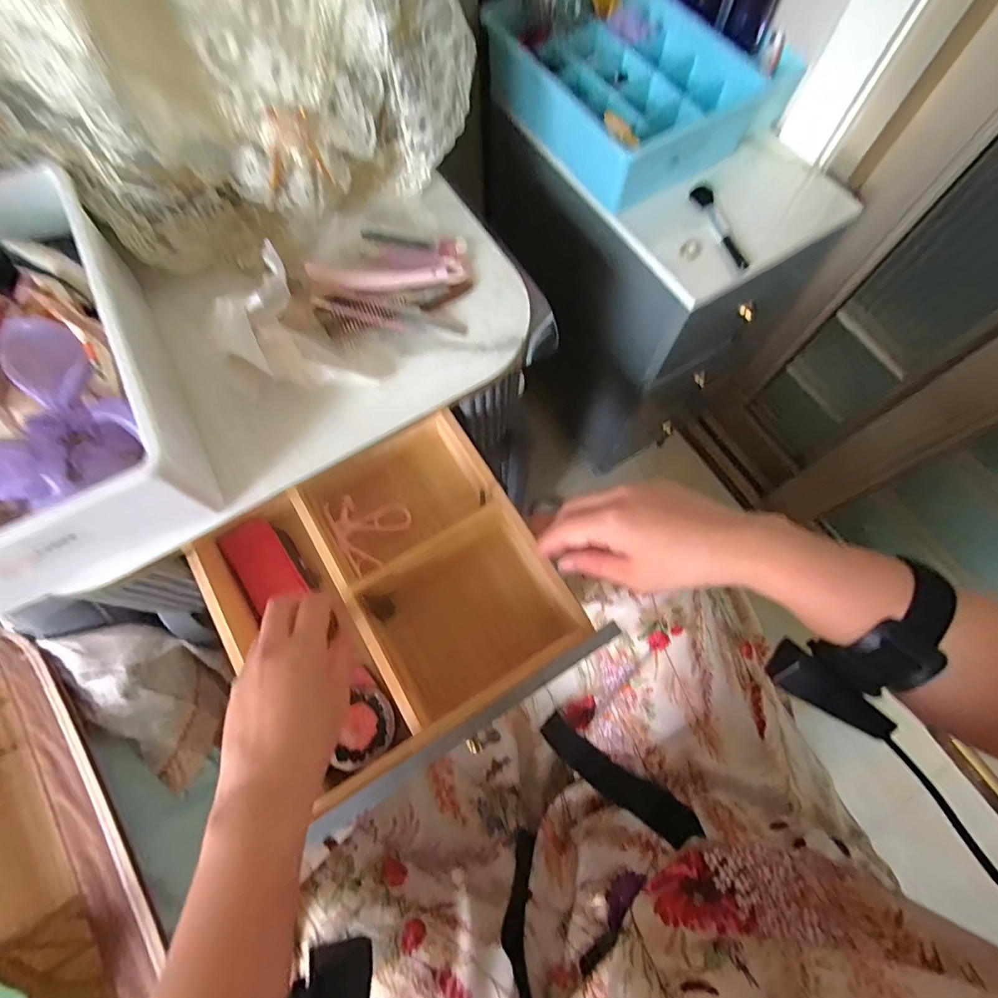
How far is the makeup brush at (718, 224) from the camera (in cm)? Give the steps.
Opposite edges: (697, 184), (742, 271)
Physical span parallel to the image plane: about 10.9 cm
Span in pixels = sqrt((742 - 697)^2 + (271 - 184)^2) = 98 px
Focal length: about 500 px
Distance from the camera = focal length * physical span / span in pixels = 500 * 10.9 / 98 = 55.6 cm
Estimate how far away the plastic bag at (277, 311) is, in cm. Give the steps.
Opposite edges: (262, 248), (392, 372)
Physical span parallel to the image plane: about 14.2 cm
Span in pixels = sqrt((392 - 262)^2 + (372 - 248)^2) = 180 px
Distance from the camera = focal length * physical span / span in pixels = 500 * 14.2 / 180 = 39.4 cm
